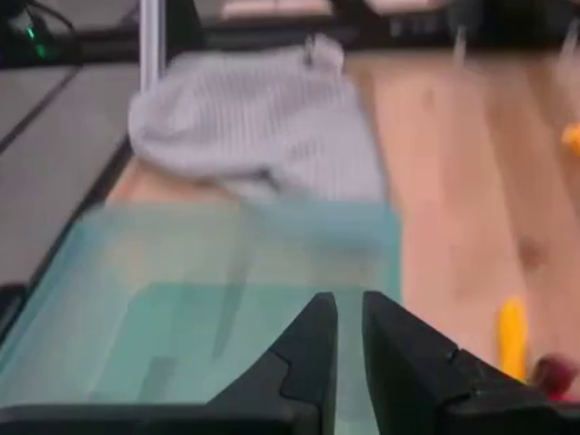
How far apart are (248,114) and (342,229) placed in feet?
0.65

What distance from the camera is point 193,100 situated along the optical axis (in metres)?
0.42

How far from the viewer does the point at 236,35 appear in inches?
21.42

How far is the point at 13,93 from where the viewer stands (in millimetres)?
1751

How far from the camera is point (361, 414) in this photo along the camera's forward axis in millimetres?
230

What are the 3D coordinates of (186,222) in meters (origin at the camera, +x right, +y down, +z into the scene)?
(-0.063, 0.003, 0.279)

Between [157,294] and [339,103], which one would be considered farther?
[339,103]

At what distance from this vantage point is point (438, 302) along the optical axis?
0.27 meters

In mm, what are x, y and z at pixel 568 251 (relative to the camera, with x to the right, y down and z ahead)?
(180, 22, 283)

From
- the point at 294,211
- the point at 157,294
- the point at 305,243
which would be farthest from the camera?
the point at 157,294

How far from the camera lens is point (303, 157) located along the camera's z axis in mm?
370

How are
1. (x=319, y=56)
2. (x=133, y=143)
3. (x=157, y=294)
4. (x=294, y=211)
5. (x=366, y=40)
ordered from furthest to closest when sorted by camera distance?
(x=366, y=40), (x=319, y=56), (x=133, y=143), (x=157, y=294), (x=294, y=211)

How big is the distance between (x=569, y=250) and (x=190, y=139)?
30.4 cm

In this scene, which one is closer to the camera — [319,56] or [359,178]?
[359,178]

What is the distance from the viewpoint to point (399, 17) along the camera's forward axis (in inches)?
20.26

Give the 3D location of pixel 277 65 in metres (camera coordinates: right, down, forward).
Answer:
(-0.012, -0.147, 0.442)

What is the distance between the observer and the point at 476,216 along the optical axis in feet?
1.03

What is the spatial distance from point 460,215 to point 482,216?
0.050ft

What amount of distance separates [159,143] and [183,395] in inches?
8.70

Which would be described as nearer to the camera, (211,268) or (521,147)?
(211,268)

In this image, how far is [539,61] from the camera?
0.45 m

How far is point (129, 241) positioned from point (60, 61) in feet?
1.38

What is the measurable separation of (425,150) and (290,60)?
0.545ft
